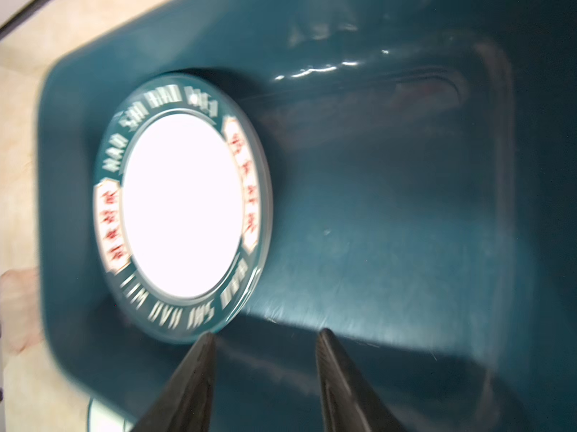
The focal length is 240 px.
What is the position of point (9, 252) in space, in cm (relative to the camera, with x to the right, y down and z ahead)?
(-48.5, 6.1, 37.7)

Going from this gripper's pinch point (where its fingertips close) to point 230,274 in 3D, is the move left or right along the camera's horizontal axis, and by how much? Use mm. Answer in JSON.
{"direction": "left", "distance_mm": 31}

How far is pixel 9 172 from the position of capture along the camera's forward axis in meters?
0.36

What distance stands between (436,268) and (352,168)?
0.07 metres

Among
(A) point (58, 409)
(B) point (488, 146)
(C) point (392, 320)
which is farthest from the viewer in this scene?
(A) point (58, 409)

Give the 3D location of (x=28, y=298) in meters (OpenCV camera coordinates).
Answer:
(-0.238, 0.071, 0.201)

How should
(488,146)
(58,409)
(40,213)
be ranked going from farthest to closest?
(58,409) > (40,213) > (488,146)

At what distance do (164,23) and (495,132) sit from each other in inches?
7.79

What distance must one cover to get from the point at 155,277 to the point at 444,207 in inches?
8.55

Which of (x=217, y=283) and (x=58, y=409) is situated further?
(x=58, y=409)

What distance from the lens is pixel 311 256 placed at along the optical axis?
0.587ft

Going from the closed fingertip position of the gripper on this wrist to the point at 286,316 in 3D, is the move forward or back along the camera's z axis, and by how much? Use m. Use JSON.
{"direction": "forward", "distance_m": 0.093}

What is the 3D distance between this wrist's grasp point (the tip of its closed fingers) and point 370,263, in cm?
9.5

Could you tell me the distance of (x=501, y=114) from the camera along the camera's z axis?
0.437 ft

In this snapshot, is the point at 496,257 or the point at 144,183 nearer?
the point at 496,257

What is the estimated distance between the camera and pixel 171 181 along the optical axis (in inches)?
7.49

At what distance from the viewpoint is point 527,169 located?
0.13m

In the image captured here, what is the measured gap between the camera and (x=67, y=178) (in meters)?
0.21

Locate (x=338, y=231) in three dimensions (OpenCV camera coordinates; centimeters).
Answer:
(3.3, 1.0, 17.1)

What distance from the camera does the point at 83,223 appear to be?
22.1cm

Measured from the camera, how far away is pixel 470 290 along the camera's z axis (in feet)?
0.48

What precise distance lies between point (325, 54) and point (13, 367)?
0.66 m

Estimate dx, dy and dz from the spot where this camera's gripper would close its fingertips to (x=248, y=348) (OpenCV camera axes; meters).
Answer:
(-0.024, 0.055, 0.106)

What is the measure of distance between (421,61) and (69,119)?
28.1 centimetres

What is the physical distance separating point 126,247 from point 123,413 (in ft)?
0.39

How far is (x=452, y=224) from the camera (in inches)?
5.82
